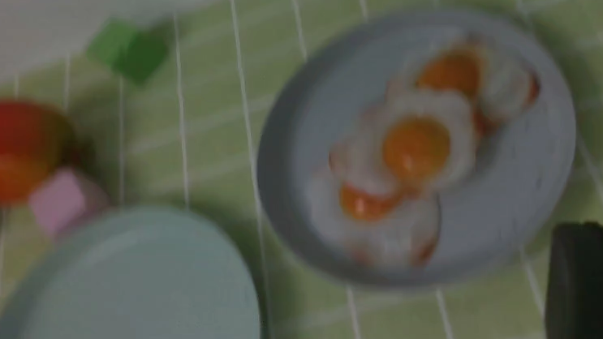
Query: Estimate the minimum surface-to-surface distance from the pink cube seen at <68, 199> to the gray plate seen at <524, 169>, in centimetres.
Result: ~12.7 centimetres
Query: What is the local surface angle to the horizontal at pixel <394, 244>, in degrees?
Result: ~4 deg
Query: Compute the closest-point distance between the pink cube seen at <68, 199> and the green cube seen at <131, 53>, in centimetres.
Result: ~8.7 centimetres
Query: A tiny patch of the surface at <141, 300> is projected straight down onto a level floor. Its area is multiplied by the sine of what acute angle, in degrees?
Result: ~86 deg
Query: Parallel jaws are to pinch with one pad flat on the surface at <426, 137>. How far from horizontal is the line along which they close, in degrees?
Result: ~76 deg
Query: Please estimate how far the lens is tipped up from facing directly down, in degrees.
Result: ~39 deg
